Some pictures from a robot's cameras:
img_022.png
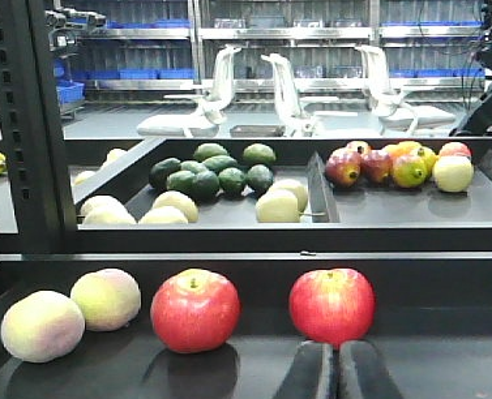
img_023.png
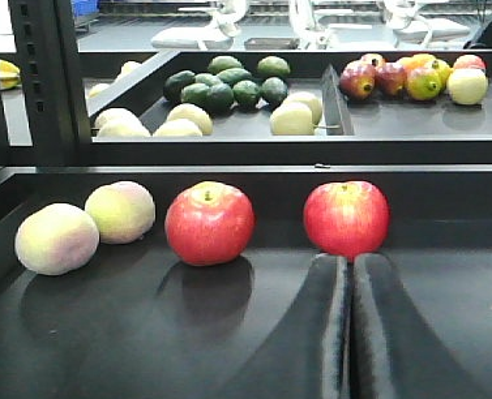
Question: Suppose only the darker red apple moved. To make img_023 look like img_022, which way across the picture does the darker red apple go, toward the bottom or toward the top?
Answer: toward the bottom

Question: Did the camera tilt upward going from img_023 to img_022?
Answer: yes

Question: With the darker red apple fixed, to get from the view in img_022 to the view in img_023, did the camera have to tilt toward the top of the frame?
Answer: no

